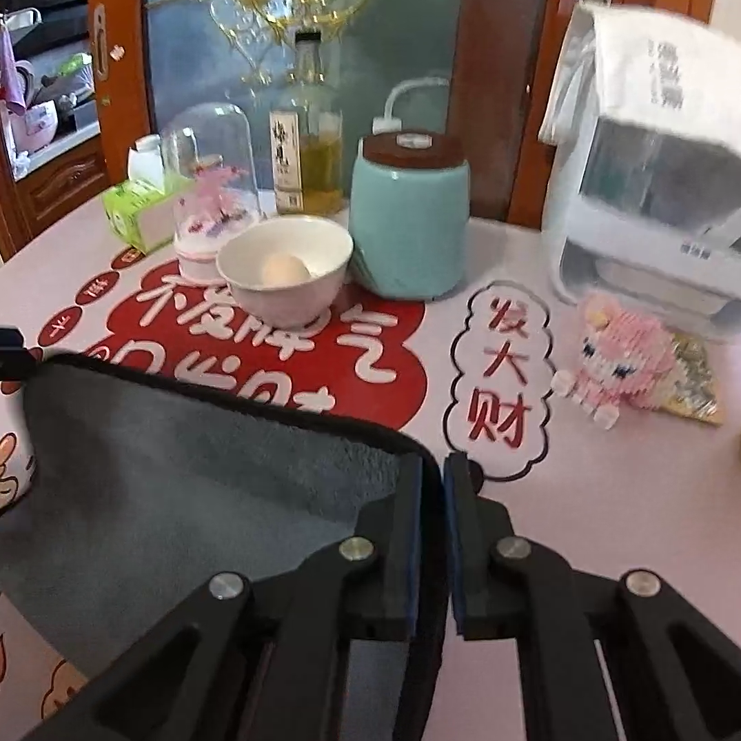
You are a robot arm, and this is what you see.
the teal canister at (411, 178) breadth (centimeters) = 10.2
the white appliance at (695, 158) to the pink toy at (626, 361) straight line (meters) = 0.192
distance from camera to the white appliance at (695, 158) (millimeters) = 276
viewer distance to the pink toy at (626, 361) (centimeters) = 26.9
